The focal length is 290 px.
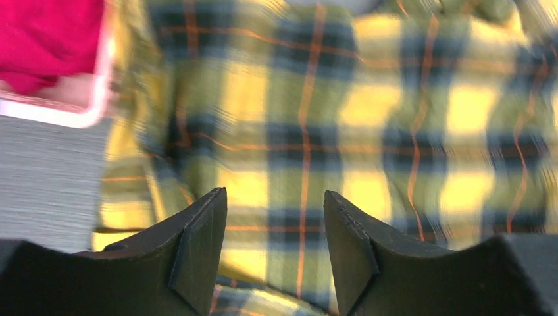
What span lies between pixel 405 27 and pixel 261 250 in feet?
0.93

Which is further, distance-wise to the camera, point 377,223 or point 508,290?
point 377,223

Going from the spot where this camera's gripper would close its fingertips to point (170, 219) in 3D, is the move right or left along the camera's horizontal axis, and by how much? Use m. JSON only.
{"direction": "left", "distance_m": 0.036}

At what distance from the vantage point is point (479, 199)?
0.34 metres

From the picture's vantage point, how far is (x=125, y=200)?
29.5cm

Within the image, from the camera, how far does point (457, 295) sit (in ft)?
0.14

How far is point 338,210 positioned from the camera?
109mm

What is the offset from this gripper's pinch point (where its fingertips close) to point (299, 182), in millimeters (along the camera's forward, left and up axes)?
(161, -24, -7)

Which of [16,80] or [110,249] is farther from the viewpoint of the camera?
[16,80]

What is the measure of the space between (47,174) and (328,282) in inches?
12.71

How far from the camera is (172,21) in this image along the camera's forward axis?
25.9 centimetres

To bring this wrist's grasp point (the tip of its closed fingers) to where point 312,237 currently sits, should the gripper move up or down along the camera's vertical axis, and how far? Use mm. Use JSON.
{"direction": "down", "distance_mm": 70}

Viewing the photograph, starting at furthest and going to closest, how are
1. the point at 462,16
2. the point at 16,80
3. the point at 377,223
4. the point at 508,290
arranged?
the point at 462,16 > the point at 16,80 > the point at 377,223 > the point at 508,290

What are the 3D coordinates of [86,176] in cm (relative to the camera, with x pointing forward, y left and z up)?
(29.0, 19.8, -1.7)

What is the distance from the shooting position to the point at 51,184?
0.29m

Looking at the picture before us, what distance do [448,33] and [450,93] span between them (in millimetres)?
64

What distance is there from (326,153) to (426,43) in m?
0.16

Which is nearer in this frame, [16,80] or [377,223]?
[377,223]

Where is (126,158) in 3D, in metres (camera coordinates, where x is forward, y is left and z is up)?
(0.289, 0.156, 0.002)

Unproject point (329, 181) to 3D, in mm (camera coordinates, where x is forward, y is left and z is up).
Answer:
(312, -56, -24)

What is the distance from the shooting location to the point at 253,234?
1.031 ft

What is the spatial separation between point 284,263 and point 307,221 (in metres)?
0.06

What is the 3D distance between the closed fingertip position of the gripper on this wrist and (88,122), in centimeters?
15.8

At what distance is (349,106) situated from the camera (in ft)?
1.00

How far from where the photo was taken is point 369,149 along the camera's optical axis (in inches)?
12.52

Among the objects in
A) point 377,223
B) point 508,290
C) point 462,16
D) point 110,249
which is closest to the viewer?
point 508,290

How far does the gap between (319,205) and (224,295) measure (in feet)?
0.47
